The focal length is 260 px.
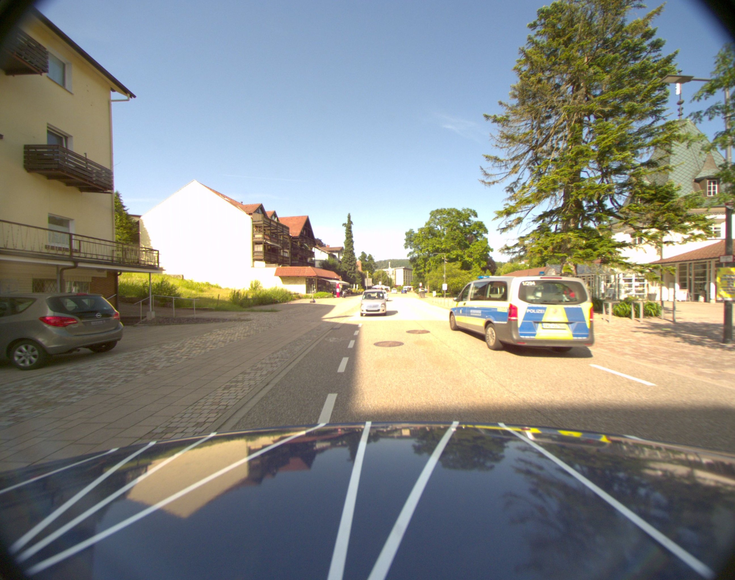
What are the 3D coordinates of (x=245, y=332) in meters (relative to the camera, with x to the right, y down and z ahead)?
(-5.02, 1.61, 10.48)

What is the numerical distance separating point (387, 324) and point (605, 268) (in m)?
10.1

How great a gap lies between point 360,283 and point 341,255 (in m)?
11.1

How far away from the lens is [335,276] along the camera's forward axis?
4817cm

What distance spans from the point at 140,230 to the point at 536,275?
2745 inches

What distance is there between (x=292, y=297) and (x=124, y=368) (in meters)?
27.9

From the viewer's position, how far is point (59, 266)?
8885 mm

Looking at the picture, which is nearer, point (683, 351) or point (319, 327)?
point (683, 351)

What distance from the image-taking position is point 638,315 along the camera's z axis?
12.3 metres

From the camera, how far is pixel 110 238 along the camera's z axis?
13240mm

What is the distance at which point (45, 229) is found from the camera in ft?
34.5

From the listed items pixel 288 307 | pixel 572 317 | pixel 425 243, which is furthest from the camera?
pixel 425 243

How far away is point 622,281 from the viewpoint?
23.9 m

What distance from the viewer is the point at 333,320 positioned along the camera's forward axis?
1460 centimetres

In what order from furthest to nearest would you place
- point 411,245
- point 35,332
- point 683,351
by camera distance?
point 411,245 → point 683,351 → point 35,332

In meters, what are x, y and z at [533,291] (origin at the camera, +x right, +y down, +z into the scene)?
(3.20, -0.03, 5.01)

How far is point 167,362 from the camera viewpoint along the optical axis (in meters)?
6.20

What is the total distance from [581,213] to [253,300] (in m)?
25.3

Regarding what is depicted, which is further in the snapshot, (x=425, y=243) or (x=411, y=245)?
(x=411, y=245)

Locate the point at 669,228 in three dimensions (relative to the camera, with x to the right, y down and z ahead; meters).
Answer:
(13.45, -2.87, 11.55)

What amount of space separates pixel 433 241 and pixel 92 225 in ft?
160

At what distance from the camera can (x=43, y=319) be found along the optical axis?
17.3ft

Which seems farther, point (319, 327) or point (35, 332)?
point (319, 327)
